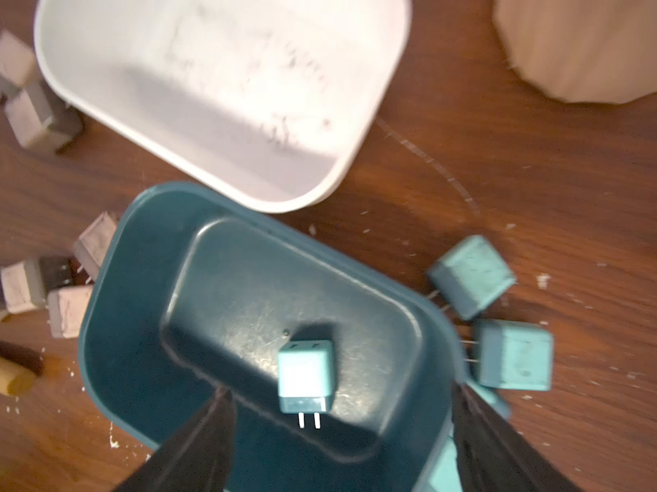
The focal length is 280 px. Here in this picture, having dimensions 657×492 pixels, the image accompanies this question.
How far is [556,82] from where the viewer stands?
198mm

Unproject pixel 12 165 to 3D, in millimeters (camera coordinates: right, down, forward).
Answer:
(-326, -77, 285)

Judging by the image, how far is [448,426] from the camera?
158 mm

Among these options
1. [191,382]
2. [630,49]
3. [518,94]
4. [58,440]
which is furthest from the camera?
[58,440]

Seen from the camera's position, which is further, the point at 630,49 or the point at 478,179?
the point at 478,179

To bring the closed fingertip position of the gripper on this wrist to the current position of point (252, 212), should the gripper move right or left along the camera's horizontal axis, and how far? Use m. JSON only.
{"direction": "left", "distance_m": 0.051}

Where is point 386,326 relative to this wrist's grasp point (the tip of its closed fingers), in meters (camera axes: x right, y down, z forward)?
(0.042, 0.009, 0.127)

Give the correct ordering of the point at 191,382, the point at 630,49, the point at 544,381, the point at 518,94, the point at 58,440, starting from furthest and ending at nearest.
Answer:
1. the point at 58,440
2. the point at 191,382
3. the point at 518,94
4. the point at 544,381
5. the point at 630,49

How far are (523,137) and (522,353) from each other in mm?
149

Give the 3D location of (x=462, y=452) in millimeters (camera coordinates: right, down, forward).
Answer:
(39, 57, 80)

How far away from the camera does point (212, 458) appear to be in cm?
7.2

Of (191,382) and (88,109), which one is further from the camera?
(191,382)

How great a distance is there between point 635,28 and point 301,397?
0.283 meters

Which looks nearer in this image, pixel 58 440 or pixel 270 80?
pixel 270 80

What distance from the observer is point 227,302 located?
9.53 inches

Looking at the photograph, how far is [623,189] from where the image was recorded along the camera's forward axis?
0.659 feet

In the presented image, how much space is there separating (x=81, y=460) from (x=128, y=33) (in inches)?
14.95

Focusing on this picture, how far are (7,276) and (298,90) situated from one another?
30.8 centimetres

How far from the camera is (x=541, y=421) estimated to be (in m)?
0.212

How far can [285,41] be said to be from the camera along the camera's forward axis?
0.760 ft

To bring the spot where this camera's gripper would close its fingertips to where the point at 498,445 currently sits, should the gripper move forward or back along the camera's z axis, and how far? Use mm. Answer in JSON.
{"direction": "back", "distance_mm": 34}

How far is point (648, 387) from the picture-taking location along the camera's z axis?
0.659 ft

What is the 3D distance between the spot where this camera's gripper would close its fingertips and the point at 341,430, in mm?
160

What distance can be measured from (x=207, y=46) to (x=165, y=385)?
27.2 cm

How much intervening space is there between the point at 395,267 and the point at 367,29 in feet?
0.560

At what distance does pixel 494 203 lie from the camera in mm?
216

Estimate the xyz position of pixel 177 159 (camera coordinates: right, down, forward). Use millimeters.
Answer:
(-97, -52, 179)
